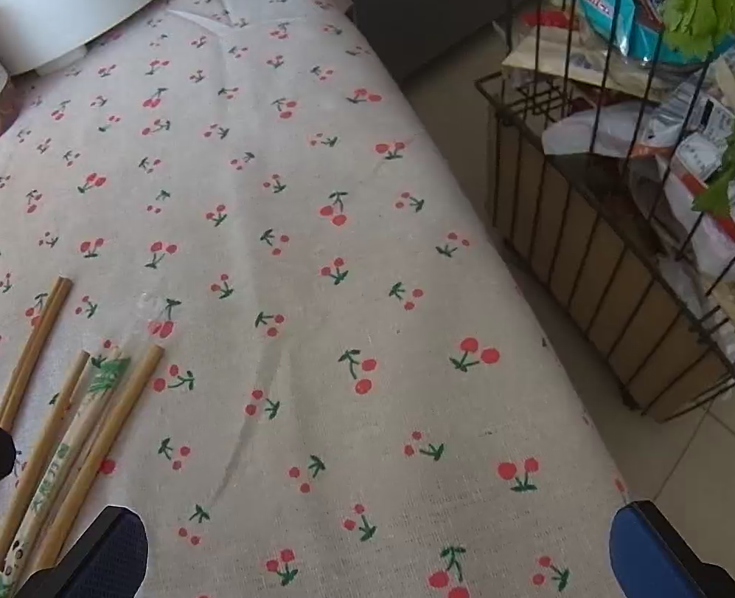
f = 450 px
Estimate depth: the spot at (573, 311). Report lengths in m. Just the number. 0.473
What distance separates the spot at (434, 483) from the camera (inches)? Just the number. 6.7
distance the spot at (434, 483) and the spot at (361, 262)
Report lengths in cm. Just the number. 9.2
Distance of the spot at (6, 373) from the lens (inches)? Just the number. 8.4
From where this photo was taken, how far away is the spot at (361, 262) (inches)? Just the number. 8.6
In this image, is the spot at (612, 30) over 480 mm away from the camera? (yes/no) No
